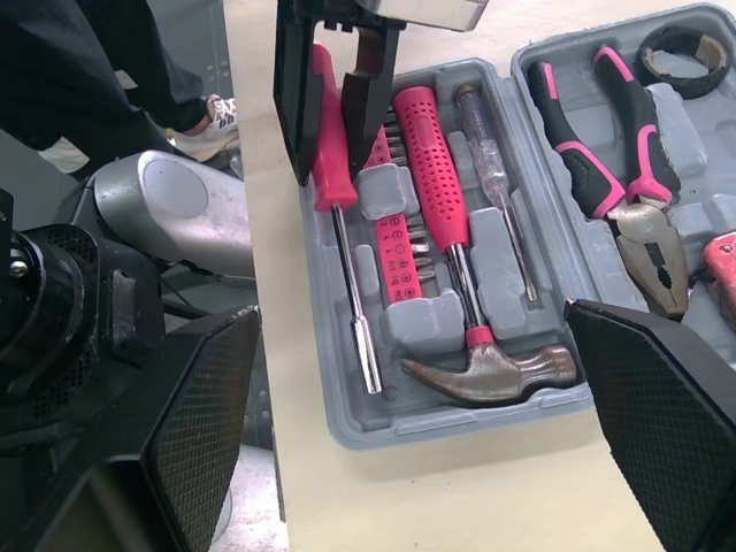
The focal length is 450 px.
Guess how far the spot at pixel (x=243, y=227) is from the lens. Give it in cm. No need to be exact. 41 centimetres or so.
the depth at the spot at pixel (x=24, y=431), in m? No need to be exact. 0.25 metres.
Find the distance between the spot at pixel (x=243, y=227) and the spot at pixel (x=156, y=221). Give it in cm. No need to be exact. Straight line: 8 centimetres.
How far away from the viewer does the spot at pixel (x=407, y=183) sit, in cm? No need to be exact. The camera is 24 centimetres from the spot at pixel (x=407, y=183).
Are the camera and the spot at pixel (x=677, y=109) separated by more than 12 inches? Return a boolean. false
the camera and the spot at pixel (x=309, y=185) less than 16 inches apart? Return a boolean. true
